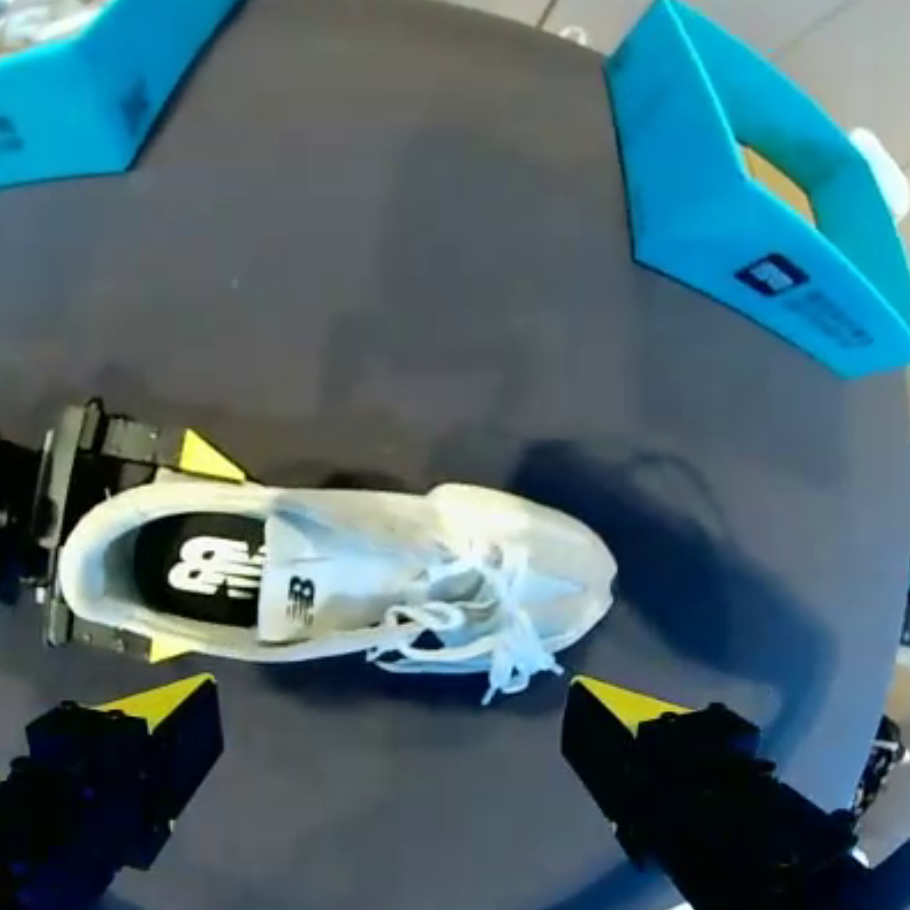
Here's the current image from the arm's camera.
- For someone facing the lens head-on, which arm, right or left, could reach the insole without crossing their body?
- right
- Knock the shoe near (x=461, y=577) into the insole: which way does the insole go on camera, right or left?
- left
